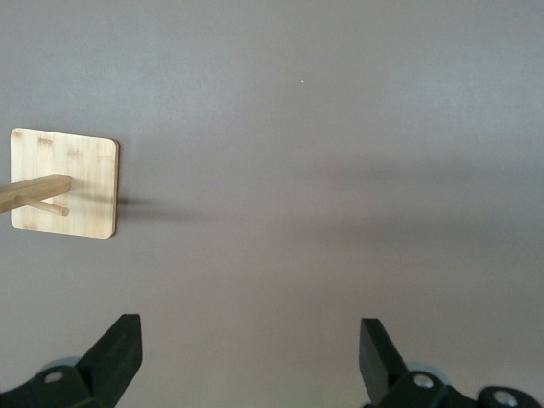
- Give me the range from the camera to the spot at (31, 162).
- 57.5 centimeters
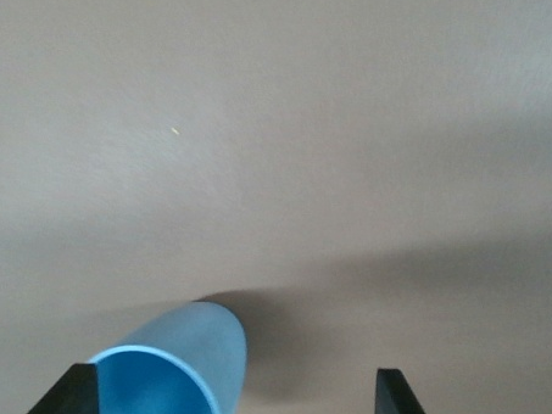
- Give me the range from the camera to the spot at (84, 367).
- 14.2 centimeters
